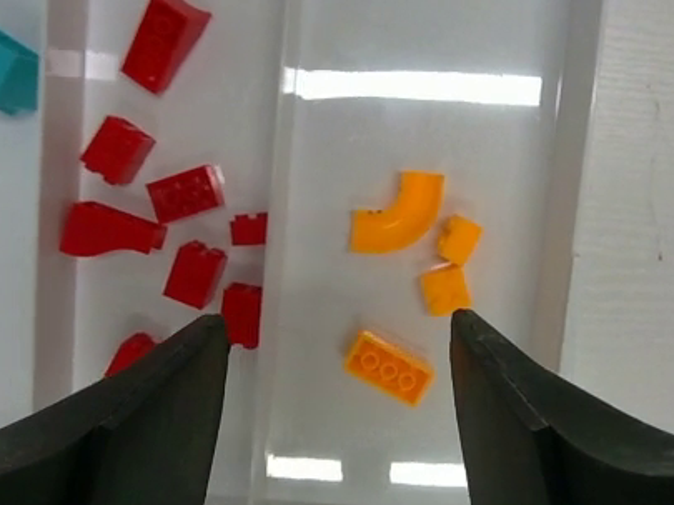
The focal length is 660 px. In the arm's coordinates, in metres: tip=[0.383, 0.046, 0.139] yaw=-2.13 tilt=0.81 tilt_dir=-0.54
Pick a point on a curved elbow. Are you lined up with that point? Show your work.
Curved elbow: at (395, 212)
Going straight down, the gripper lands at: (356, 273)
Gap right in the picture ~ 0.016 m
Gap up in the picture ~ 0.023 m
Picture right, in the arm's axes = (cos(yaw), sin(yaw)) = (cos(-2.13), sin(-2.13)) = (-0.531, -0.848)
Picture up, in the arm's axes = (-sin(yaw), cos(yaw)) = (0.848, -0.531)
Move = gap right * picture right + gap up * picture up = 0.016 * (-0.531, -0.848) + 0.023 * (0.848, -0.531) = (0.011, -0.026) m
Target = tip + move = (0.383, 0.046) + (0.011, -0.026) = (0.394, 0.020) m
Length of the move = sqrt(0.011**2 + (-0.026)**2) = 0.028 m
Lined up (within 0.02 m)? 0.028 >= 0.02, so no
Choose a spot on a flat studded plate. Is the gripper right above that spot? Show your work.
Flat studded plate: at (390, 367)
Going straight down, the gripper lands at: (356, 273)
Gap right in the picture ~ 0.013 m
Gap up in the picture ~ -0.036 m
Picture right, in the arm's axes = (cos(yaw), sin(yaw)) = (cos(-2.13), sin(-2.13)) = (-0.531, -0.848)
Picture up, in the arm's axes = (-sin(yaw), cos(yaw)) = (0.848, -0.531)
Move = gap right * picture right + gap up * picture up = 0.013 * (-0.531, -0.848) + (-0.036) * (0.848, -0.531) = (-0.037, 0.008) m
Target = tip + move = (0.383, 0.046) + (-0.037, 0.008) = (0.346, 0.054) m
Length of the move = sqrt((-0.037)**2 + 0.008**2) = 0.038 m
Lined up (within 0.02 m)? 0.038 >= 0.02, so no
